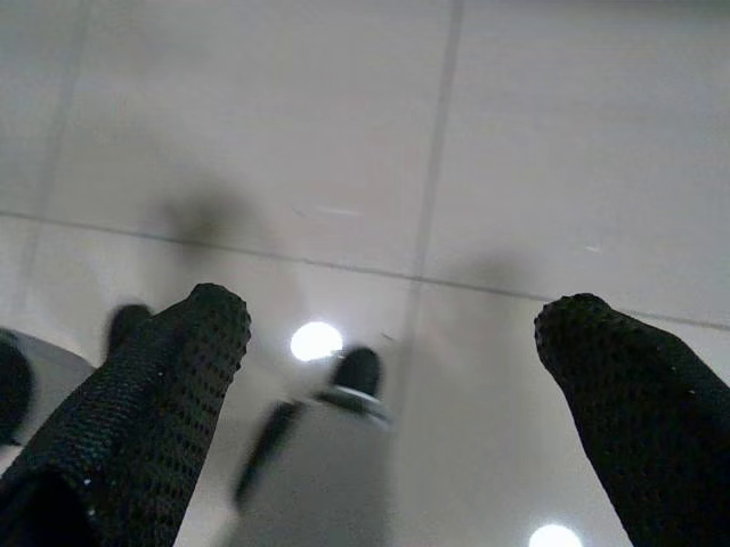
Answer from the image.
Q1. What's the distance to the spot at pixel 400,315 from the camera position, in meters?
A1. about 0.614 meters

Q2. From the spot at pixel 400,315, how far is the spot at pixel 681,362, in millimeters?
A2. about 544 millimeters

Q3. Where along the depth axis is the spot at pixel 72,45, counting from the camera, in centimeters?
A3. about 70.7 centimeters

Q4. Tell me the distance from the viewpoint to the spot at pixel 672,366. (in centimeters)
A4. about 7.1 centimeters

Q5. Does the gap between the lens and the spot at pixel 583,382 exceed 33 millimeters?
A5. yes

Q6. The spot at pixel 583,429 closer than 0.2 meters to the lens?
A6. yes

